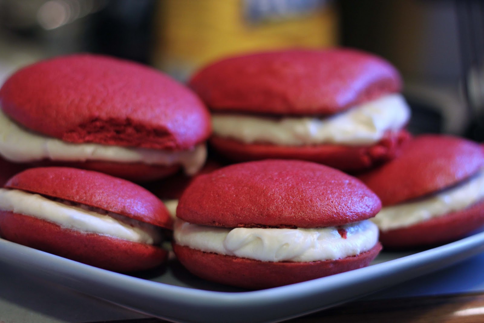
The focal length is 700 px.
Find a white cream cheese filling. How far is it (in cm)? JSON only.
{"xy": [279, 242], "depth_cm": 18.6}
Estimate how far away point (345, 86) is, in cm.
23.6
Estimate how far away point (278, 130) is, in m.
0.234
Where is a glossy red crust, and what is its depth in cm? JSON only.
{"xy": [295, 82], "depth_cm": 23.7}
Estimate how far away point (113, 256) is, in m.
0.196
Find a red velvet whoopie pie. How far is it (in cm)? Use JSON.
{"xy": [305, 106], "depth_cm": 23.0}
